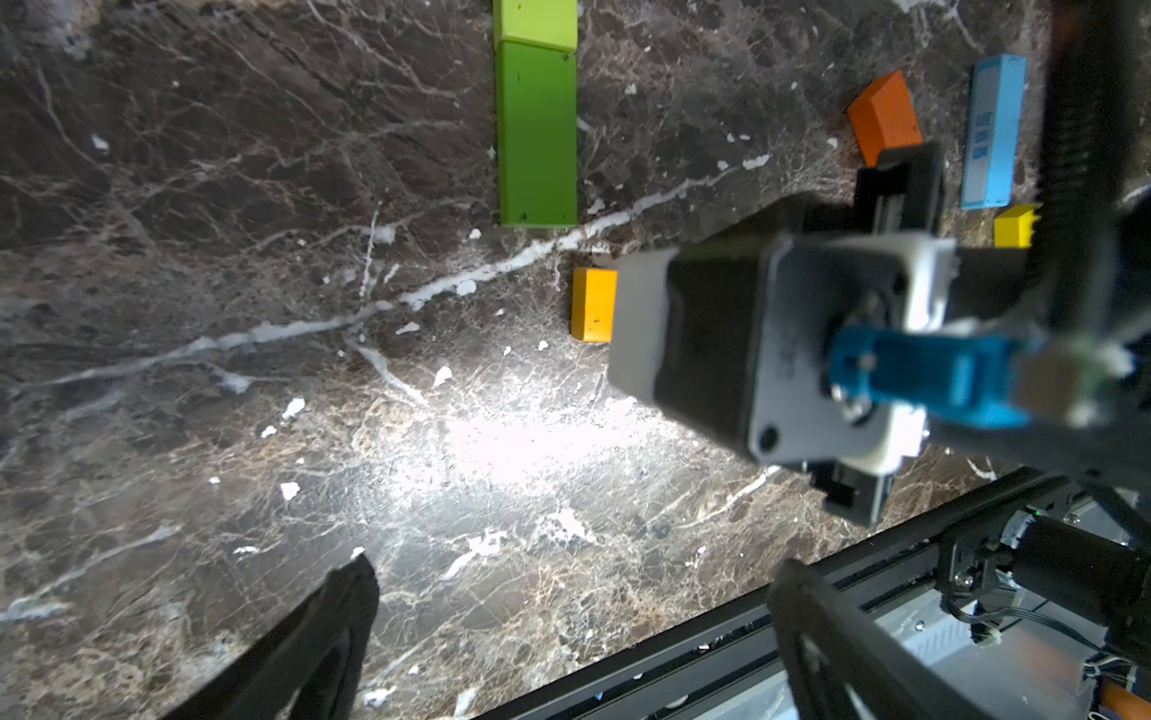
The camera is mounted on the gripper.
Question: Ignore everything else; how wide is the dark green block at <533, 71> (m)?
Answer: 0.031 metres

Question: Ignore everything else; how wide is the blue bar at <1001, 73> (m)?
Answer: 0.032 metres

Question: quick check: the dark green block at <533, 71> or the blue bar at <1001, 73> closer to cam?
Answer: the dark green block

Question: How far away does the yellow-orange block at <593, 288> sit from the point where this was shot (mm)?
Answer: 174 millimetres

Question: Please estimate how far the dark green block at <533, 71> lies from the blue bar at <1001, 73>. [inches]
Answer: 12.3 inches

